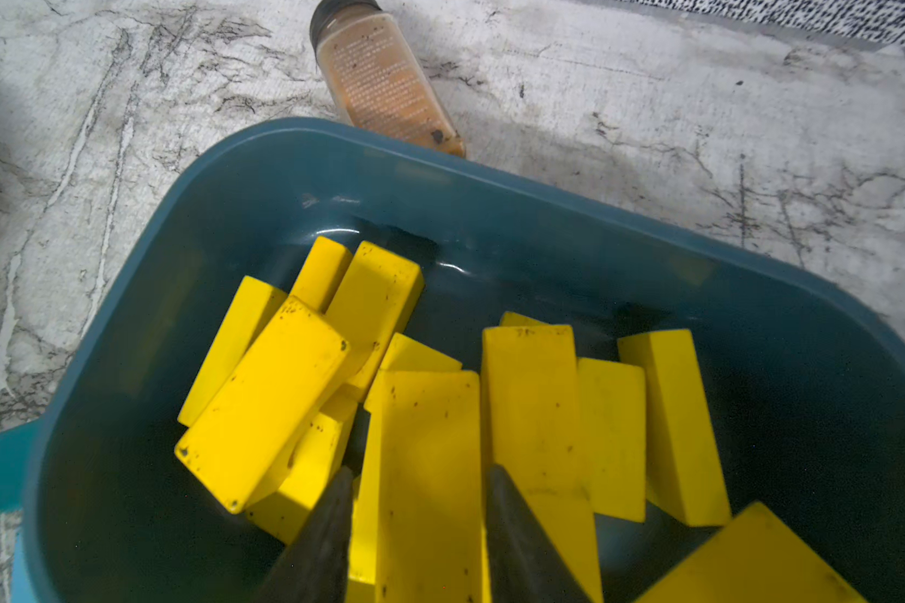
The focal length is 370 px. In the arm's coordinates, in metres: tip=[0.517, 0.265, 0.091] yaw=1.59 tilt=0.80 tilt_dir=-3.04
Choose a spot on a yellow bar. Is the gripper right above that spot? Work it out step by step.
Yellow bar: at (257, 298)
Going straight down, the gripper lands at: (424, 486)
Error right in the image ≈ -0.074 m
Error up in the image ≈ 0.060 m
Image right, in the arm's axes = (cos(yaw), sin(yaw)) = (cos(1.59), sin(1.59)) = (-0.019, 1.000)
Image up, in the arm's axes = (-sin(yaw), cos(yaw)) = (-1.000, -0.019)
Move = error right · image right + error up · image up = -0.074 · (-0.019, 1.000) + 0.060 · (-1.000, -0.019) = (-0.059, -0.075) m
Target = tip + move = (0.517, 0.265) + (-0.059, -0.075) = (0.458, 0.190) m
Distance to move = √((-0.059)² + (-0.075)²) = 0.095 m
Lined up (within 0.02 m)? 0.095 ≥ 0.02, so no
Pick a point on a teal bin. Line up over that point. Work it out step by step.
Teal bin: at (827, 405)
Going straight down, the gripper lands at: (424, 486)
Error right in the image ≈ 0.122 m
Error up in the image ≈ 0.021 m
Image right, in the arm's axes = (cos(yaw), sin(yaw)) = (cos(1.59), sin(1.59)) = (-0.019, 1.000)
Image up, in the arm's axes = (-sin(yaw), cos(yaw)) = (-1.000, -0.019)
Move = error right · image right + error up · image up = 0.122 · (-0.019, 1.000) + 0.021 · (-1.000, -0.019) = (-0.023, 0.122) m
Target = tip + move = (0.517, 0.265) + (-0.023, 0.122) = (0.494, 0.387) m
Distance to move = √((-0.023)² + 0.122²) = 0.124 m
Lined up before moving (within 0.02 m)? 0.124 ≥ 0.02, so no
